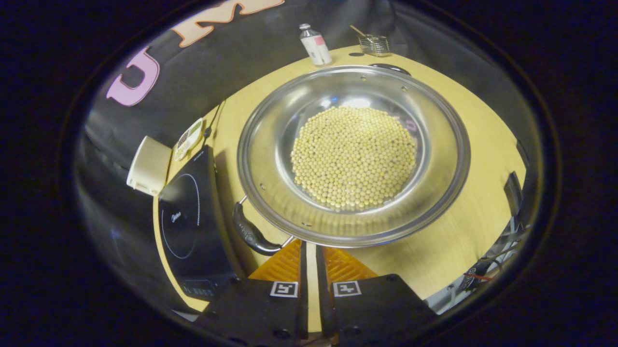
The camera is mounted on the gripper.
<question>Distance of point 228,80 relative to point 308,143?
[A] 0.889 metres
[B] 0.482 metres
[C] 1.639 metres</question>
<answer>[B]</answer>
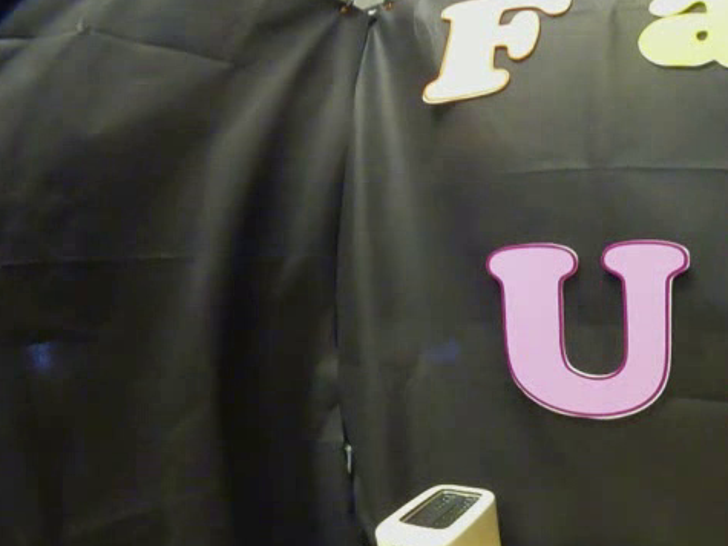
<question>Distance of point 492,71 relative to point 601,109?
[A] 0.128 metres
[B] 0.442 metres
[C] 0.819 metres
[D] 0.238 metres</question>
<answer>[D]</answer>
